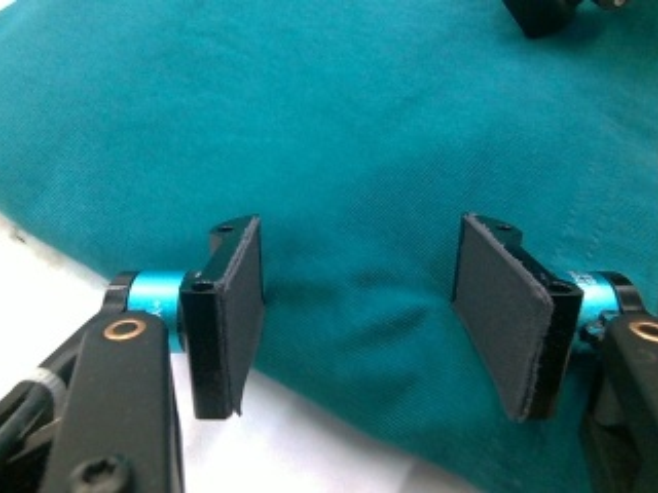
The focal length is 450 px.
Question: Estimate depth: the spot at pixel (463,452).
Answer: around 10.3 centimetres

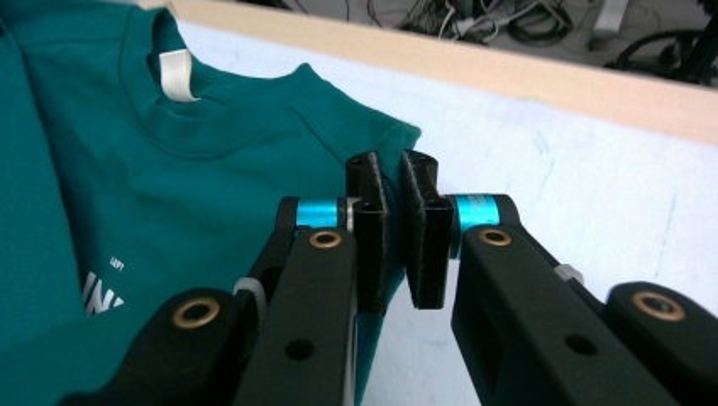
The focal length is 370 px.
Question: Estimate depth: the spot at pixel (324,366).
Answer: around 4.8 centimetres

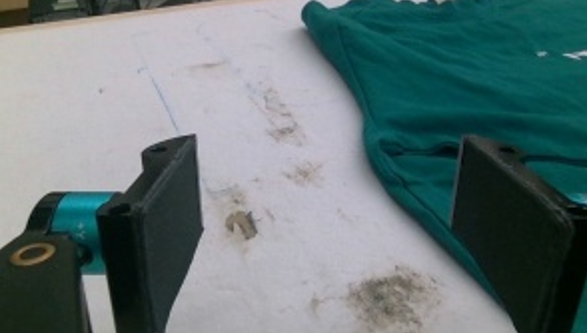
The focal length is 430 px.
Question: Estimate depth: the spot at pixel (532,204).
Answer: around 7.9 centimetres

